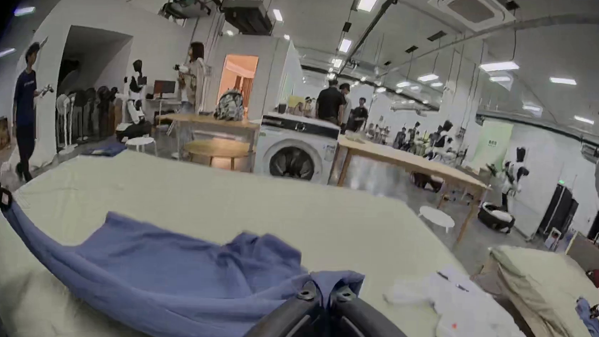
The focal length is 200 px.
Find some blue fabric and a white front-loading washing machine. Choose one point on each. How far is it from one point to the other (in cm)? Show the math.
Blue fabric: at (190, 292), depth ≈ 31.7 cm
White front-loading washing machine: at (295, 146), depth ≈ 146.2 cm
Offset in the image plane ≈ 55.6 cm
Depth offset = 146.2 − 31.7 = 114.5 cm
Total distance = √(offset in the image plane² + depth offset²) = √(55.6² + 114.5²) = 127.3 cm
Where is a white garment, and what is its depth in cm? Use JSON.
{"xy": [473, 321], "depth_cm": 31.8}
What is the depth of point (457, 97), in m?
5.038
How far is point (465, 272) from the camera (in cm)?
55.5
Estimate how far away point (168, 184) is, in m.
0.656
